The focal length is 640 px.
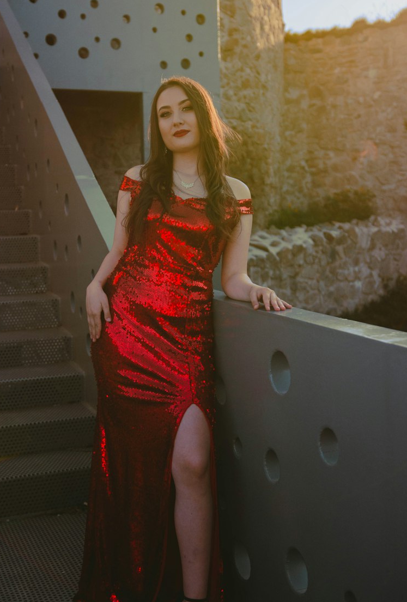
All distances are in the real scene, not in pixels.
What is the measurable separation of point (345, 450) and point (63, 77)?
5.81m

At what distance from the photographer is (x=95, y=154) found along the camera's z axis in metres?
8.88

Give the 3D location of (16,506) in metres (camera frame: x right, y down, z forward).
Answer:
(-0.82, 0.90, 2.80)

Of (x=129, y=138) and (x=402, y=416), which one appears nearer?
(x=402, y=416)

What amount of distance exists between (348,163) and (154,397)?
11.5 meters

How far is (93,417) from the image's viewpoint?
311cm

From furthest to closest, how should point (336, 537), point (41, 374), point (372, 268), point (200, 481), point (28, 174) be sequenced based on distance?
point (372, 268) > point (28, 174) > point (41, 374) > point (200, 481) > point (336, 537)

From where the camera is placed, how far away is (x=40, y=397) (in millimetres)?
3244

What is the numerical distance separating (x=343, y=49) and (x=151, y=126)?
1135 cm

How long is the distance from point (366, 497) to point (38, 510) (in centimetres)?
180

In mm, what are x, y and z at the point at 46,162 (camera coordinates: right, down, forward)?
(-934, -821, 3752)

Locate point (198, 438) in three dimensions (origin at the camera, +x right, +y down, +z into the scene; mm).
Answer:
(-16, 428, 2002)

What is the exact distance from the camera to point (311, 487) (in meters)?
1.72

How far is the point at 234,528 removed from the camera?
7.08ft

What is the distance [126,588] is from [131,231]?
124 cm

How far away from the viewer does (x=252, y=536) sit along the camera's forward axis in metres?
2.06

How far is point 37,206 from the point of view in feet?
13.4

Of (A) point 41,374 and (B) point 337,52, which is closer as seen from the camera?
(A) point 41,374

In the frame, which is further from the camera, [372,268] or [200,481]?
[372,268]

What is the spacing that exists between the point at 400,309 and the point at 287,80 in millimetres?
4917

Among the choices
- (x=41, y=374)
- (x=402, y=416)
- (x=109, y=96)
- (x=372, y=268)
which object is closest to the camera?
(x=402, y=416)

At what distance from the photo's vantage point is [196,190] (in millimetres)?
2255

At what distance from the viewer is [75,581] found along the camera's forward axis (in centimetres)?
239
